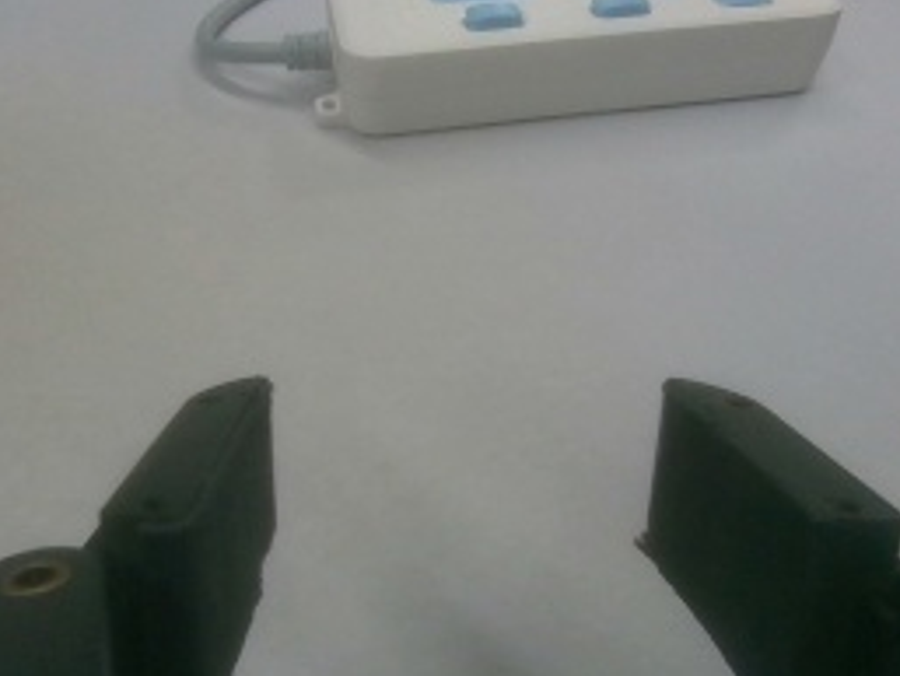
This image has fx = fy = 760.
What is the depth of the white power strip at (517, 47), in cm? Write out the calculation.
Actual span ≈ 16.4 cm
Edge pixels: (334, 47), (828, 47)
Span in the image = 828 − 334 = 494 px
Depth = focal length × actual span ÷ span in the image = 760 × 16.4 ÷ 494 = 25.2 cm
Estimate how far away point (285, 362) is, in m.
0.19
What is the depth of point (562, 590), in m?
0.15
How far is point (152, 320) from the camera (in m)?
0.20
